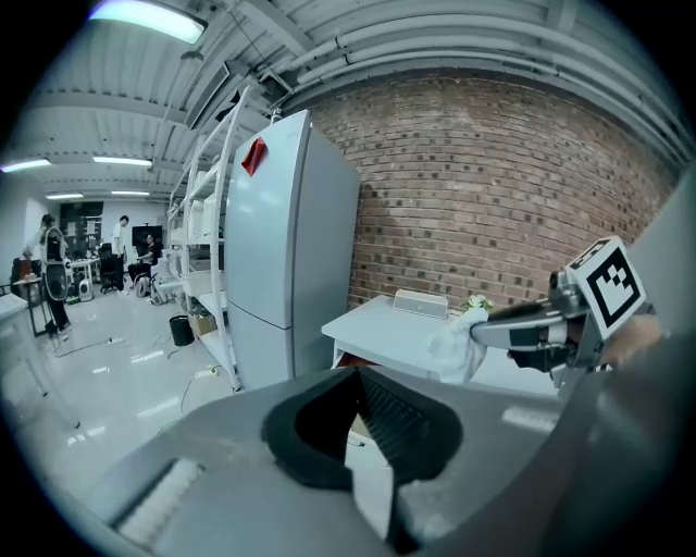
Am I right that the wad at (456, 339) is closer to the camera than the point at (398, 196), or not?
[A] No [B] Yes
B
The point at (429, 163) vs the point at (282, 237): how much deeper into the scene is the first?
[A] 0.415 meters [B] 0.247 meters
B
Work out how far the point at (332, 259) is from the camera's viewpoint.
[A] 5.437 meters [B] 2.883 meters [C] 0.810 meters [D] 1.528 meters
C
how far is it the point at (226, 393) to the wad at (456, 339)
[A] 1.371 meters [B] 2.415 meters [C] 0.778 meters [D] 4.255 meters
A
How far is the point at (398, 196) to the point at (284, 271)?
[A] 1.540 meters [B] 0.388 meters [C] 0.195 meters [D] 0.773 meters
D
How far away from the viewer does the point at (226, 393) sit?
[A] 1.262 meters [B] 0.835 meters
B
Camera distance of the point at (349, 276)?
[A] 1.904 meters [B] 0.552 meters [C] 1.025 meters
C
